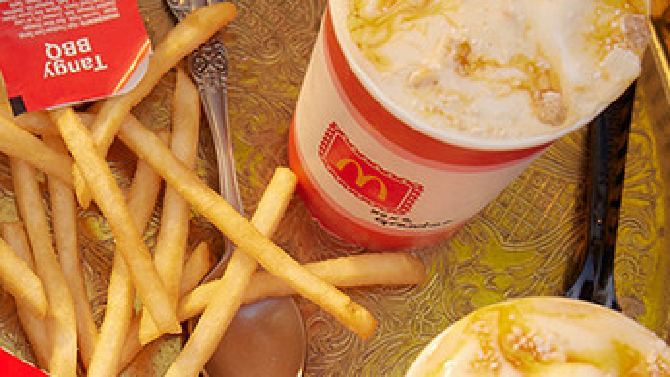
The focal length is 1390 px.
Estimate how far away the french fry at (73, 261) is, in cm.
48.0
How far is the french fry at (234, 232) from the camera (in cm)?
46.0
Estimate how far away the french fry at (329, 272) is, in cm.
48.1
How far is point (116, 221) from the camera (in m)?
0.458
